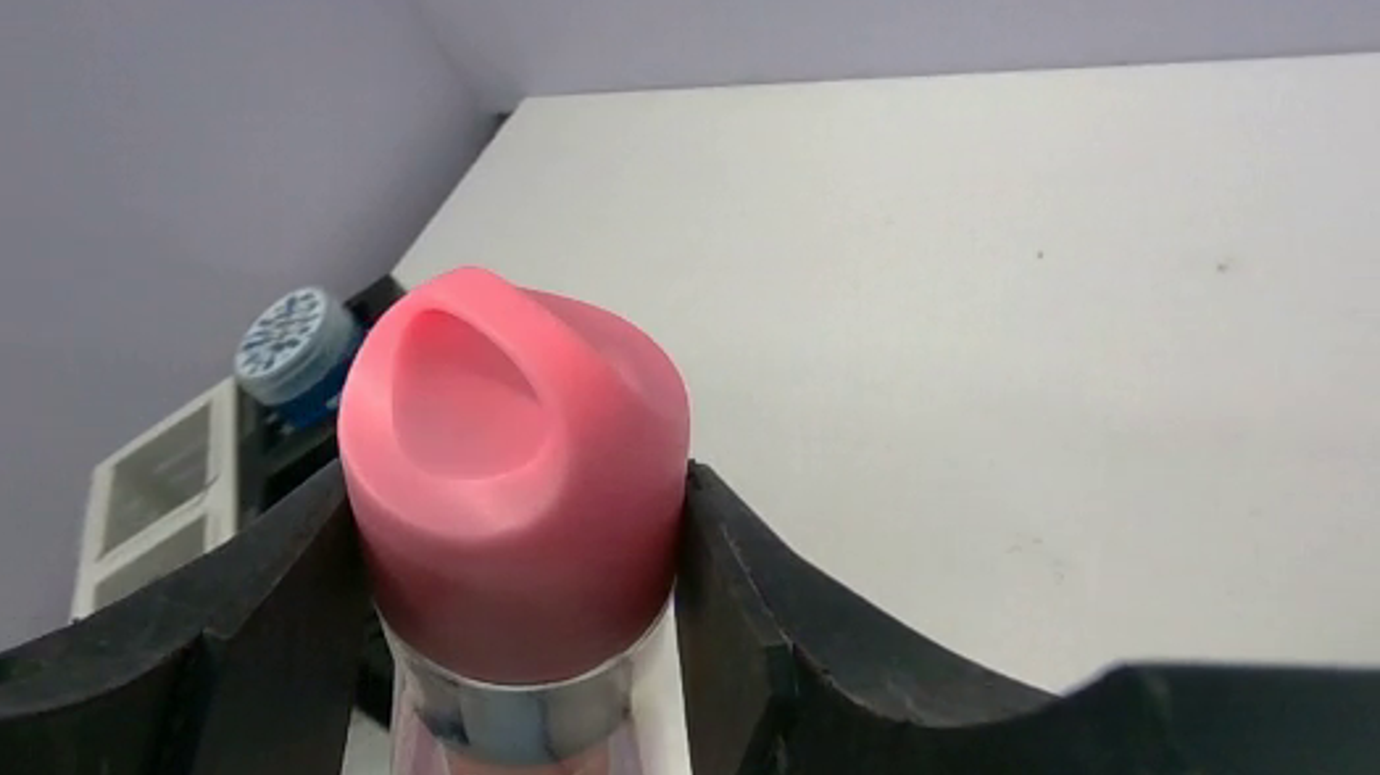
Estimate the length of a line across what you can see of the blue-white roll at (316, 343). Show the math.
Physical size ~ 6.4 cm
Endpoints: (258, 403), (349, 311)
Apparent size = sqrt((349 - 258)**2 + (403 - 311)**2) = 129 px
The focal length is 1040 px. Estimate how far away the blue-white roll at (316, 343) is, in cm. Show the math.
Distance = focal length * physical size / apparent size = 1040 * 6.4 / 129 = 51.6 cm
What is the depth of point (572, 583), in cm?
11.6
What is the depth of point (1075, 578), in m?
0.414
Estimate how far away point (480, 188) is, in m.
0.856
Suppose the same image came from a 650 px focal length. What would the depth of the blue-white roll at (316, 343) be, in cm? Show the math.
Distance = focal length * physical size / apparent size = 650 * 6.4 / 129 = 32.2 cm
